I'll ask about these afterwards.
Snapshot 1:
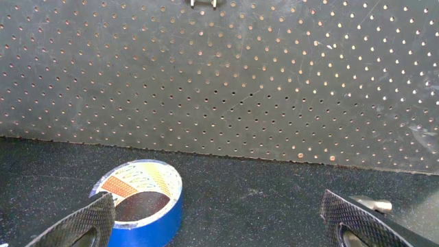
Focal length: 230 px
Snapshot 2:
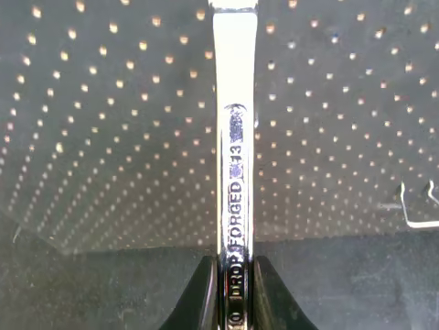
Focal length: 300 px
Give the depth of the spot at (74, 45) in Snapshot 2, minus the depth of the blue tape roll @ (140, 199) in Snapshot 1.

-9.5 centimetres

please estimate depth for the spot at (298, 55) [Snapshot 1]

30.2 centimetres

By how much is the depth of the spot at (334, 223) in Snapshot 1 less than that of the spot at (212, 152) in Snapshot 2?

17.2 centimetres

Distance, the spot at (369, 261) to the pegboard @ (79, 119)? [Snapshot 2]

36.6 centimetres

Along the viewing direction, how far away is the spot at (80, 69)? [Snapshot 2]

19.7 centimetres

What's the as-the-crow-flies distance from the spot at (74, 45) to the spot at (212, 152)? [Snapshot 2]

12.9 centimetres

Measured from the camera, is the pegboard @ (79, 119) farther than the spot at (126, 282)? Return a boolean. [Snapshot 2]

false

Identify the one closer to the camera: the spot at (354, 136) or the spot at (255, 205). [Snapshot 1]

the spot at (255, 205)

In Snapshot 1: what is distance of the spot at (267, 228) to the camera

25.6 centimetres

